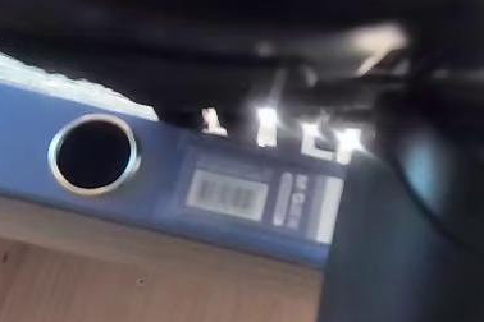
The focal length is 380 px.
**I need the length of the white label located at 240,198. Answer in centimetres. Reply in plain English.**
The longest visible dimension of the white label located at 240,198 is 3.3 centimeters.

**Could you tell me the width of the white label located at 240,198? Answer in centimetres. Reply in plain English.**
The span of the white label located at 240,198 from edge to edge is 1.6 centimeters.

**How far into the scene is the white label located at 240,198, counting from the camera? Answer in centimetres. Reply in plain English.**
From the lens, the white label located at 240,198 is about 16.3 centimeters away.

